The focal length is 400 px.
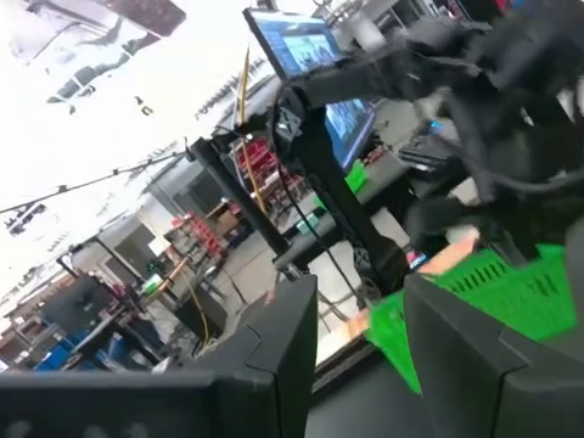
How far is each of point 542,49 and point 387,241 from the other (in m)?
0.414

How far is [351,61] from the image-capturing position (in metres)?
0.415

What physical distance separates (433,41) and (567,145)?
14.7cm

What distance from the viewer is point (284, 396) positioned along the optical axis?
0.204 feet

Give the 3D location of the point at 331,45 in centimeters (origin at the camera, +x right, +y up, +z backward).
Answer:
(13.0, 56.2, -127.0)

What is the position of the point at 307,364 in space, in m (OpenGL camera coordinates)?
(0.003, -0.031, -0.082)

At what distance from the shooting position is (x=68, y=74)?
339.5 cm

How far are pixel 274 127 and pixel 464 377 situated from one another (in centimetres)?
49.3

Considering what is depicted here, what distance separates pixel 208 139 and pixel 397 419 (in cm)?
82.1

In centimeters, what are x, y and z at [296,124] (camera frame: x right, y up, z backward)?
(0.7, 12.3, -51.5)

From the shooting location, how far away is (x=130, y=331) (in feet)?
13.395

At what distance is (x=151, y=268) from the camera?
15.065 feet

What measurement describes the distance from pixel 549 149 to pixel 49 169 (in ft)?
14.468

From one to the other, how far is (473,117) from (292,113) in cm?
24.3

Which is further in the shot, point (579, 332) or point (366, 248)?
point (366, 248)

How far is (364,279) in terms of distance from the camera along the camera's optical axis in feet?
2.122

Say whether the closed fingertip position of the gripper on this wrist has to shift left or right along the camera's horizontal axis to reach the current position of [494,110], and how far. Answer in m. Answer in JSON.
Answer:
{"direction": "right", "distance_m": 0.149}

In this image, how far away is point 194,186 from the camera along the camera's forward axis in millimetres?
4760

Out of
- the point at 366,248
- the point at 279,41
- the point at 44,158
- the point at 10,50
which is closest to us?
the point at 366,248

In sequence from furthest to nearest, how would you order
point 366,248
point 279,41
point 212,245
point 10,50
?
point 212,245 > point 10,50 > point 279,41 > point 366,248

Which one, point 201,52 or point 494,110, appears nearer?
point 494,110

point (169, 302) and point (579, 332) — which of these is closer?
point (579, 332)

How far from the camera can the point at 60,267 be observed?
14.140 ft

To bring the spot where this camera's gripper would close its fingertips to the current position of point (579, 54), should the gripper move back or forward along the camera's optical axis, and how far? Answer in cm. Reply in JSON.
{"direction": "forward", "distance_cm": 15.4}

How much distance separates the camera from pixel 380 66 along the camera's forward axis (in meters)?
0.371

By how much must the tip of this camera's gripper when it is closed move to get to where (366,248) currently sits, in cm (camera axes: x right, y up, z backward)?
(10.0, -2.7, -51.2)

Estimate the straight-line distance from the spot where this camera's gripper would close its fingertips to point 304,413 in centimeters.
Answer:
3.7
